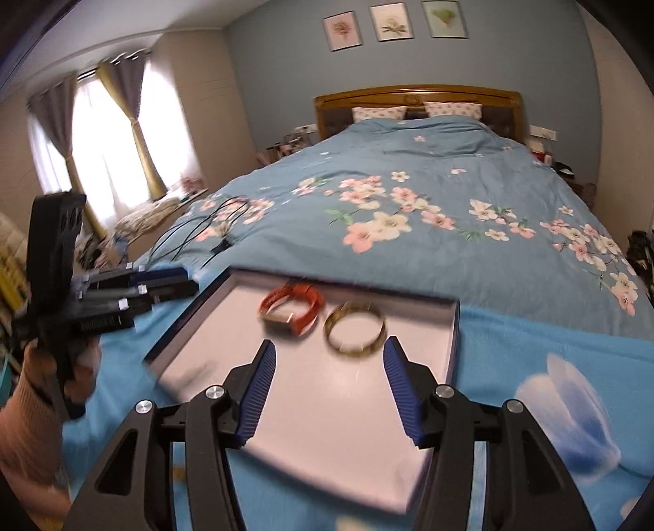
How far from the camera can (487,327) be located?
21.0cm

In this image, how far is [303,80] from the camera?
1833mm

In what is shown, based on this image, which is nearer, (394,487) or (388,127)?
(394,487)

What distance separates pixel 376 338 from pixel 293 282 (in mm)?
125

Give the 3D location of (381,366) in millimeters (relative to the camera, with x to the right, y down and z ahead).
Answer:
(47, 75, 214)

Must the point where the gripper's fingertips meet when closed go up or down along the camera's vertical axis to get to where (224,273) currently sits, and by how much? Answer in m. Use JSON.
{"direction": "up", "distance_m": 0.050}

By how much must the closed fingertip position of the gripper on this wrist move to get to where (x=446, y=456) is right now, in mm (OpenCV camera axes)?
(28, 7, -83)

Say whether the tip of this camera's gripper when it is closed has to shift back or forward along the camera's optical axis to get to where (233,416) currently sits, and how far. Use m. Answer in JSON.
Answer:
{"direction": "back", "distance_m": 0.062}

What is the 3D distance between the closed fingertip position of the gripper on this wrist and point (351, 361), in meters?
0.103

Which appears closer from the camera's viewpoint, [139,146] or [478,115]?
[478,115]

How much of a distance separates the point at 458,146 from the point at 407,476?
1.538m

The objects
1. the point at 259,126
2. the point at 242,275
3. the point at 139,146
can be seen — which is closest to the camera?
the point at 242,275

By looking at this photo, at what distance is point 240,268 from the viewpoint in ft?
1.106

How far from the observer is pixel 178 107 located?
5.323 ft

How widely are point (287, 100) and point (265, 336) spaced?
2.651m

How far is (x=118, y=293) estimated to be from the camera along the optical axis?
5.34 inches

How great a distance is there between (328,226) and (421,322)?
1.118 feet

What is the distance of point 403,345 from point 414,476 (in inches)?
4.80

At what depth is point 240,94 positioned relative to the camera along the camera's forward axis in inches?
84.84

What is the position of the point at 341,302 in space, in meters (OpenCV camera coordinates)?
(0.014, 0.022, 0.277)

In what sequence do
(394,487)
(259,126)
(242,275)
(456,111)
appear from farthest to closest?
(259,126) → (456,111) → (242,275) → (394,487)

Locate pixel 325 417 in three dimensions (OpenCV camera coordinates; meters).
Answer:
(-0.003, 0.111, 0.186)

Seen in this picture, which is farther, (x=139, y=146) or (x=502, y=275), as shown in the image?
(x=139, y=146)

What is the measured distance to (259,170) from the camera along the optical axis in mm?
1272

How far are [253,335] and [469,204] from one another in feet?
2.228

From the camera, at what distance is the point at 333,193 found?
0.641 meters

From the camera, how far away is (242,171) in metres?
2.532
